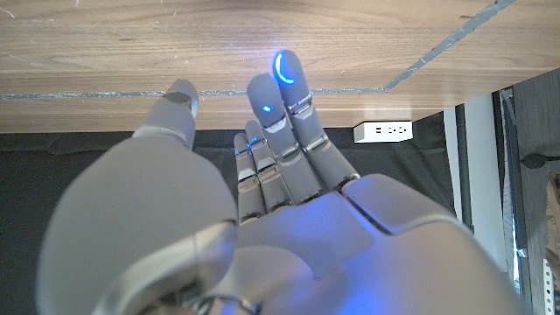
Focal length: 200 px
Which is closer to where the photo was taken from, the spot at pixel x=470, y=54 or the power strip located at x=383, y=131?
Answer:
Between the spot at pixel x=470, y=54 and the power strip located at x=383, y=131, the one more in the foreground is the spot at pixel x=470, y=54.
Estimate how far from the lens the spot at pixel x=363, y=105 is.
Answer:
Along the camera's viewing axis, the spot at pixel x=363, y=105 is 16.5in out.
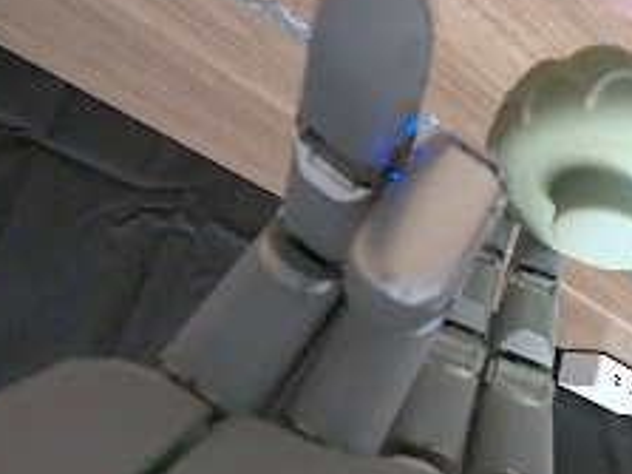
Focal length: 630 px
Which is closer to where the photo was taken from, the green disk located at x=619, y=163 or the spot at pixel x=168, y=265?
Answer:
Between the green disk located at x=619, y=163 and the spot at pixel x=168, y=265, the one more in the foreground is the green disk located at x=619, y=163.
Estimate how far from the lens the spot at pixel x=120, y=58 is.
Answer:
Along the camera's viewing axis, the spot at pixel x=120, y=58 is 19.8in out.
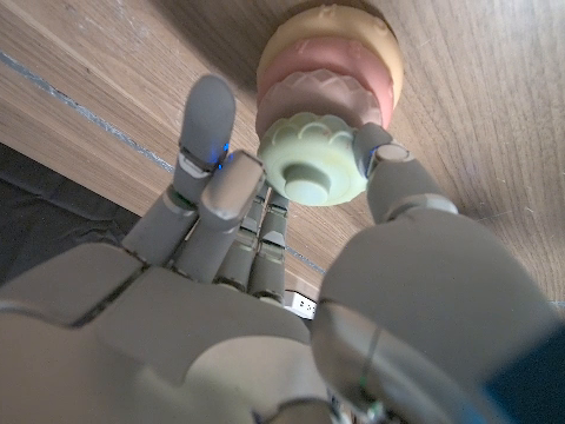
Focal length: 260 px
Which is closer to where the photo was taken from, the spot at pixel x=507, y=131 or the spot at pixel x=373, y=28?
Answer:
Between the spot at pixel x=507, y=131 and the spot at pixel x=373, y=28, the one more in the foreground is the spot at pixel x=373, y=28.
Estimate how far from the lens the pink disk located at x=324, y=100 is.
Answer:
Along the camera's viewing axis, the pink disk located at x=324, y=100 is 5.2in out.
